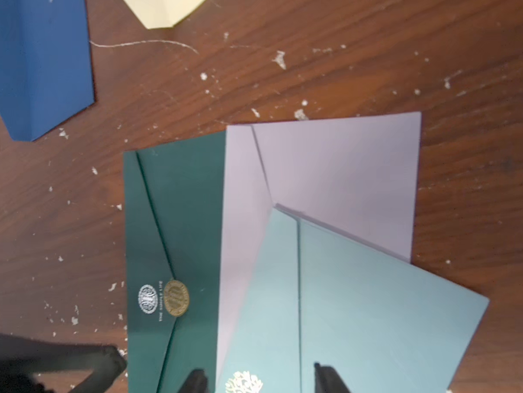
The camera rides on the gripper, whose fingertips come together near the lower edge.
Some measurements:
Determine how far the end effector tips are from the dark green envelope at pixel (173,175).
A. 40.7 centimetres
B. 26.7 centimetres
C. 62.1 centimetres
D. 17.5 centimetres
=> D. 17.5 centimetres
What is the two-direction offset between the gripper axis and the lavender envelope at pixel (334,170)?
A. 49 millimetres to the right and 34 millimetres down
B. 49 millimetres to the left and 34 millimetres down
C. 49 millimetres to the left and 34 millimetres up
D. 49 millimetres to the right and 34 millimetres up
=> D. 49 millimetres to the right and 34 millimetres up
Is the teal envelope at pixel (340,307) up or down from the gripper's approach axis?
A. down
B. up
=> A. down
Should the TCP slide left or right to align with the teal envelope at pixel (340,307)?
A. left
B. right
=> B. right
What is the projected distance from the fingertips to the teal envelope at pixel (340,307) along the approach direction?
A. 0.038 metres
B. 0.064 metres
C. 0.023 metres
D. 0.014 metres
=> B. 0.064 metres
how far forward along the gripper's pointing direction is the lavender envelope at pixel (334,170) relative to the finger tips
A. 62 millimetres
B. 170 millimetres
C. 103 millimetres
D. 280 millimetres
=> C. 103 millimetres
